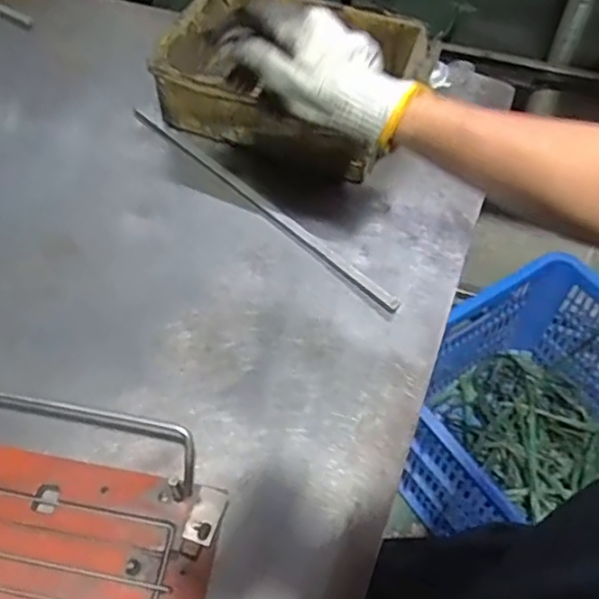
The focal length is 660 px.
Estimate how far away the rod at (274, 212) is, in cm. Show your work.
Edges: (136, 109), (396, 309)
Physical span ≈ 31.3 cm
Apparent span = √((396 - 136)² + (309 - 109)²) = 328 px
Depth = focal length · physical span / apparent span = 660 · 31.3 / 328 = 63.0 cm
